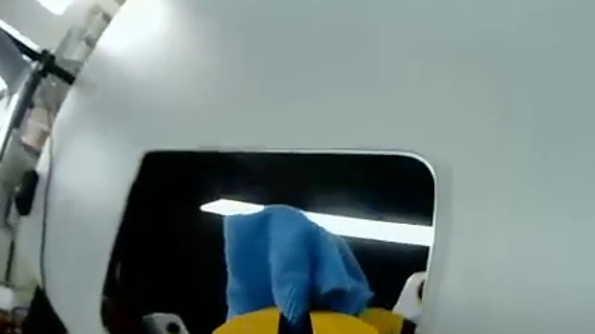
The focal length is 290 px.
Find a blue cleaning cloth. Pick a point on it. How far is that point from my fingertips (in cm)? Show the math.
Where the fingertips would meet: at (306, 297), depth ≈ 12.8 cm
Blue cleaning cloth: at (288, 264), depth ≈ 10.8 cm
Ahead = object depth - fingertip depth = 10.8 - 12.8 = -2.0 cm
Right of the fingertips ≈ -0.9 cm
Down from the fingertips ≈ -2.2 cm
Total distance = √(ahead² + right² + down²) = √((-2.0)² + (-0.9)² + (-2.2)²) = 3.1 cm
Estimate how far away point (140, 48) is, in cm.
37.6
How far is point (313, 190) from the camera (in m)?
0.15
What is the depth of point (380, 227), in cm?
12.7
